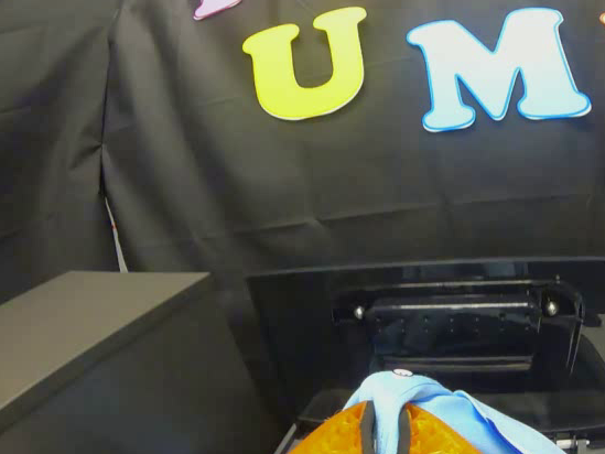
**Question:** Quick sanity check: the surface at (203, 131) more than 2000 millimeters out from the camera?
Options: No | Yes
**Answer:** No

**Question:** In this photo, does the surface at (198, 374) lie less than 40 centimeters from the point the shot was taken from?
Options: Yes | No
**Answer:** Yes

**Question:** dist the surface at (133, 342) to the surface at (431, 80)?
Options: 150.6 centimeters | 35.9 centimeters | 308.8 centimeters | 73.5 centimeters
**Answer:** 73.5 centimeters

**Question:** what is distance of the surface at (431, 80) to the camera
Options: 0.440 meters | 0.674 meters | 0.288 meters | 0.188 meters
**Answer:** 0.674 meters

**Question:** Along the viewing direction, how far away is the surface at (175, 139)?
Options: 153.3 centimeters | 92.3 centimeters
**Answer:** 92.3 centimeters

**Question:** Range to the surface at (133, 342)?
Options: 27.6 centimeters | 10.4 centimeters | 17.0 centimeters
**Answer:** 27.6 centimeters

